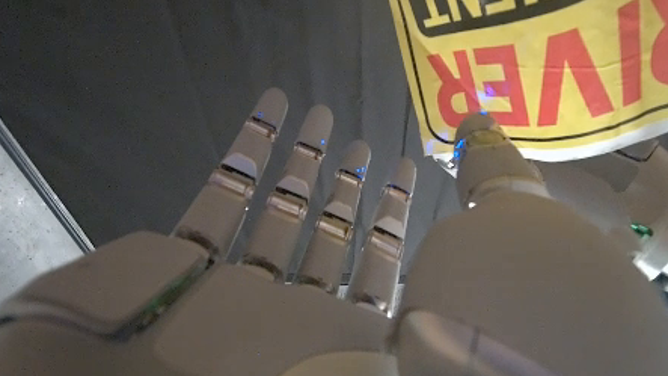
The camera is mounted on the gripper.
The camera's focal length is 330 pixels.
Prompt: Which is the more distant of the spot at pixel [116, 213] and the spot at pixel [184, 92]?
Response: The more distant is the spot at pixel [116, 213].

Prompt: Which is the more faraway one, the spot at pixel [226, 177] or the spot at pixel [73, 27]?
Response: That would be the spot at pixel [73, 27].

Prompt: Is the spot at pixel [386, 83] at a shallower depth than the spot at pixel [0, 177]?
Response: yes

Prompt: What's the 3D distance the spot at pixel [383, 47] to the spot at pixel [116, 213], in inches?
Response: 26.5 inches or so.

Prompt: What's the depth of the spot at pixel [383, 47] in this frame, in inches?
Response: About 21.8 inches.

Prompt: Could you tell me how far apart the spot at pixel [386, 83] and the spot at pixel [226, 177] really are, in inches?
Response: About 20.5 inches.

